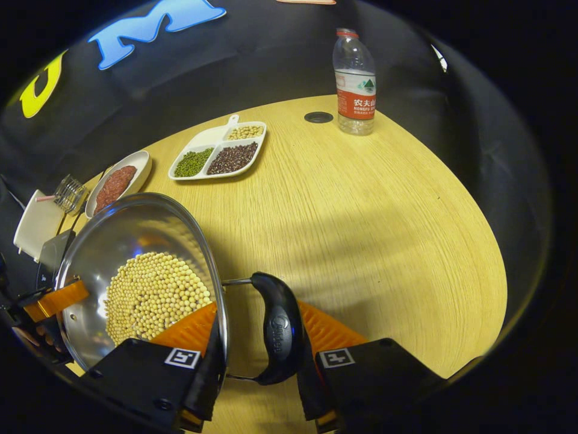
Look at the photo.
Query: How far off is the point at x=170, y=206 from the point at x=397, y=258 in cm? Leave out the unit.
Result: 21.6
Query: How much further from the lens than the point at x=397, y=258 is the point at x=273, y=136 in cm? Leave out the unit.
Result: 14.3
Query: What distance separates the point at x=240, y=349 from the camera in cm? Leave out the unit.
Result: 12.8
